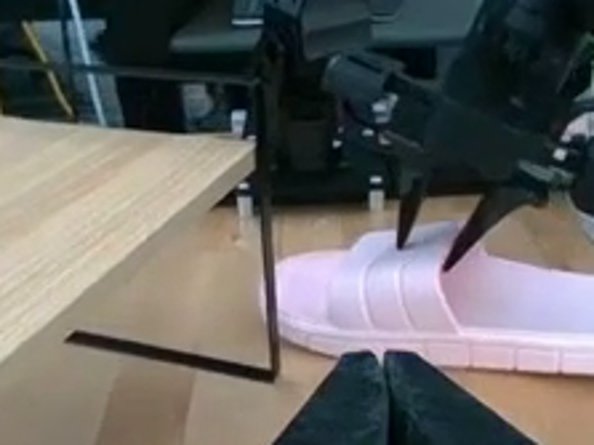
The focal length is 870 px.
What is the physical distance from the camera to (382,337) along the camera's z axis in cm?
50.7

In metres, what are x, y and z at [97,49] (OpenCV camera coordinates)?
(-0.248, -0.214, 1.077)

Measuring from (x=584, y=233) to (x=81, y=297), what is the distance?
44.5 cm

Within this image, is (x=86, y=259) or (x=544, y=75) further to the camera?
(x=544, y=75)

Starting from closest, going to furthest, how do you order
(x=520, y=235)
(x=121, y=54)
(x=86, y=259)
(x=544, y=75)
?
(x=86, y=259)
(x=544, y=75)
(x=520, y=235)
(x=121, y=54)

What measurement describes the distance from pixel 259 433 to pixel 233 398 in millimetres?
36

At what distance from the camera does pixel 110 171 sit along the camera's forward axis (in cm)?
42.1

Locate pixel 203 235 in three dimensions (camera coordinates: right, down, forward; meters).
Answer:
(-0.074, 0.011, 0.693)

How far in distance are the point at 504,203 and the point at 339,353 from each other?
0.448ft

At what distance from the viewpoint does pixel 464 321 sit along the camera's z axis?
1.643 ft

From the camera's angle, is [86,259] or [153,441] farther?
[153,441]

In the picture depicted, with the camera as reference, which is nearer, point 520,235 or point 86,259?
point 86,259

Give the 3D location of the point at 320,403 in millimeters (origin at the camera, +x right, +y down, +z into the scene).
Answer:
(2, 18, 87)

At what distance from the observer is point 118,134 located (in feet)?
1.538

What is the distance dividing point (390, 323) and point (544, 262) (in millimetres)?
171

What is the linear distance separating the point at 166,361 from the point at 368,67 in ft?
0.713

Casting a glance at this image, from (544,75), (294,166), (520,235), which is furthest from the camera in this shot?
(294,166)

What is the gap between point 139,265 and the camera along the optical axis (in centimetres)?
35.2

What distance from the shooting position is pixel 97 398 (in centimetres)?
50.6

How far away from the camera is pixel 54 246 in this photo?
0.352m

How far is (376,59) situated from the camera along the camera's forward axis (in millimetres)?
486

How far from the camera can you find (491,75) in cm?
43.7
